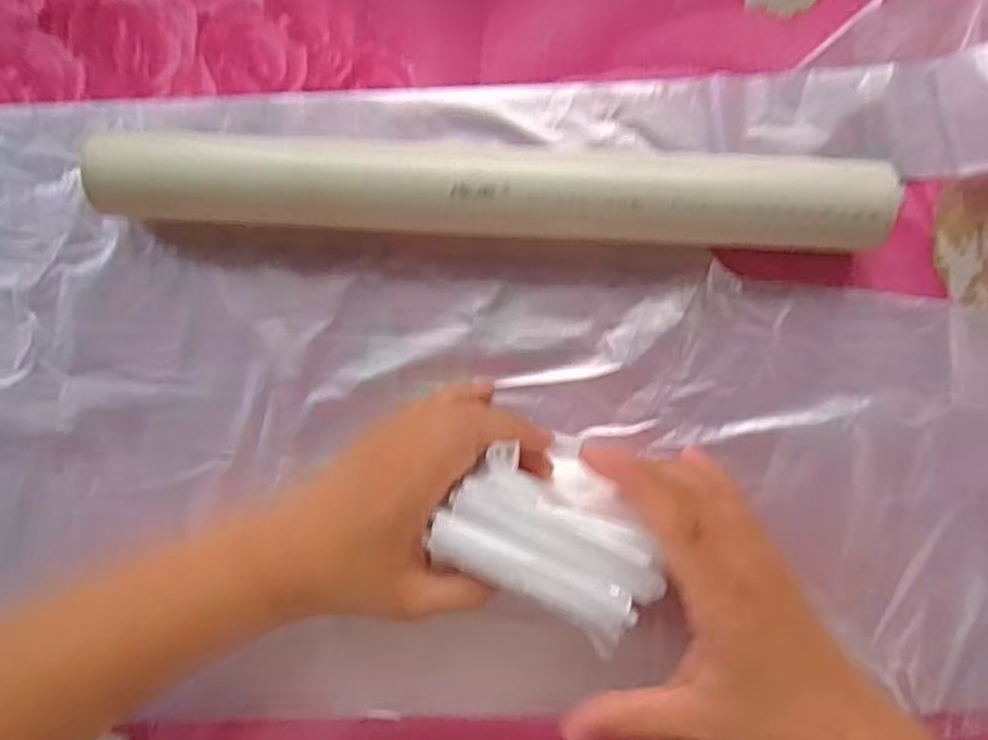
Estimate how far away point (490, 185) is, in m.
0.298
